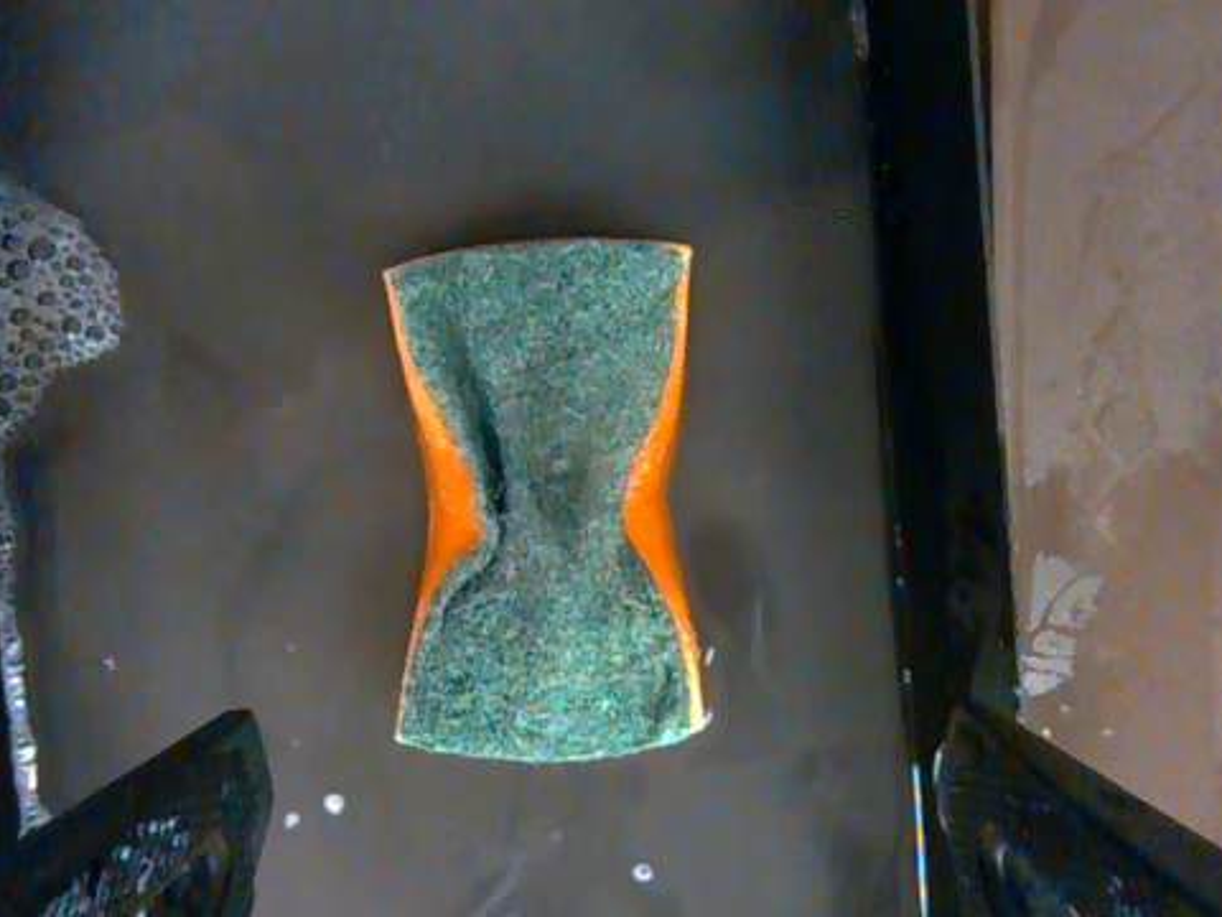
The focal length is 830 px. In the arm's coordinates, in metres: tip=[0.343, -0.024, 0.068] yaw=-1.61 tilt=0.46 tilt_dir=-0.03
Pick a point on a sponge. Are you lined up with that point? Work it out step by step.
Sponge: at (553, 497)
Going straight down, the gripper lands at: (606, 658)
Offset right in the picture ≈ -0.010 m
Offset up in the picture ≈ 0.027 m
Picture right, in the arm's axes = (cos(yaw), sin(yaw)) = (cos(-1.61), sin(-1.61)) = (-0.039, -0.999)
Picture up, in the arm's axes = (-sin(yaw), cos(yaw)) = (0.999, -0.039)
Move = offset right × picture right + offset up × picture up = -0.010 × (-0.039, -0.999) + 0.027 × (0.999, -0.039) = (0.027, 0.009) m
Target = tip + move = (0.343, -0.024) + (0.027, 0.009) = (0.370, -0.015) m
Distance to move = √(0.027² + 0.009²) = 0.028 m
Lined up (within 0.02 m)? 0.028 ≥ 0.02, so no
